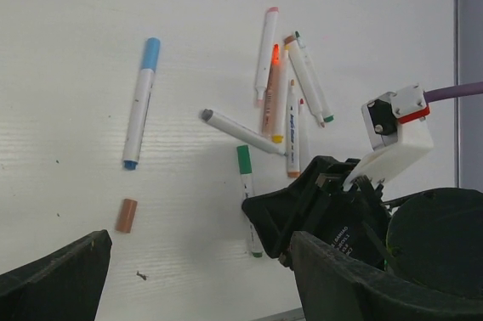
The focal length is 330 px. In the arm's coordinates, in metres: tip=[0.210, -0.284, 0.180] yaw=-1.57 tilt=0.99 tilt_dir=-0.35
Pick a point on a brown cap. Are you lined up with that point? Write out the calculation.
Brown cap: pixel (127, 214)
Where the gripper would land if lowered vertically: (121, 222)
Gap right in the image: about 0.005 m
Gap up in the image: about 0.007 m
Image right, in the arm's axes = (cos(yaw), sin(yaw)) = (cos(-1.57), sin(-1.57)) = (0.001, -1.000)
Image up, in the arm's axes = (-sin(yaw), cos(yaw)) = (1.000, 0.001)
Move = gap right * image right + gap up * image up = 0.005 * (0.001, -1.000) + 0.007 * (1.000, 0.001) = (0.007, -0.005) m
New position = tip + move = (0.210, -0.284) + (0.007, -0.005) = (0.217, -0.289) m
Distance to move = sqrt(0.007^2 + (-0.005)^2) = 0.009 m
Lined up (within 0.02 m)? 0.009 < 0.02, so yes
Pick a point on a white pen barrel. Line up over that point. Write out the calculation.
White pen barrel: pixel (139, 107)
Where the gripper would land if lowered vertically: (121, 222)
Gap right in the image: about 0.015 m
Gap up in the image: about 0.104 m
Image right, in the arm's axes = (cos(yaw), sin(yaw)) = (cos(-1.57), sin(-1.57)) = (0.001, -1.000)
Image up, in the arm's axes = (-sin(yaw), cos(yaw)) = (1.000, 0.001)
Move = gap right * image right + gap up * image up = 0.015 * (0.001, -1.000) + 0.104 * (1.000, 0.001) = (0.104, -0.015) m
New position = tip + move = (0.210, -0.284) + (0.104, -0.015) = (0.314, -0.299) m
Distance to move = sqrt(0.104^2 + (-0.015)^2) = 0.105 m
Lined up before moving (within 0.02 m)? 0.105 >= 0.02, so no
